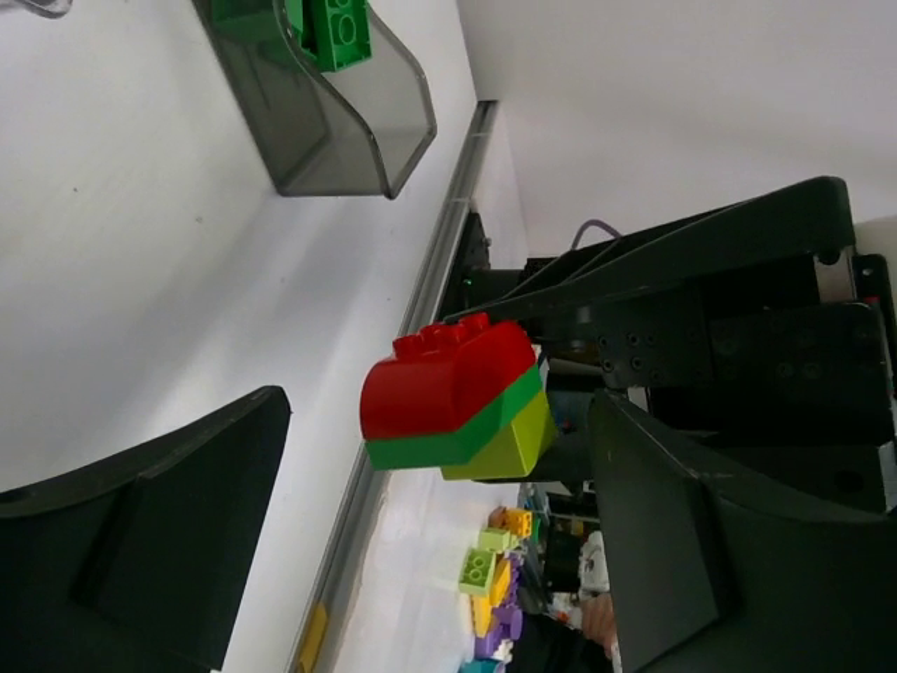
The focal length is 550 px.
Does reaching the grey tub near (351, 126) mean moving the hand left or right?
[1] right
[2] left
[2]
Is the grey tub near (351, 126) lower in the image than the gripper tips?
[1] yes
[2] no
[2]
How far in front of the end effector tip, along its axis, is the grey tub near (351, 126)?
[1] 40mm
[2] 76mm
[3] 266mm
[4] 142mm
[4]
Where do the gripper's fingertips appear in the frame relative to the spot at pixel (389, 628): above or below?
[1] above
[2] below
[1]
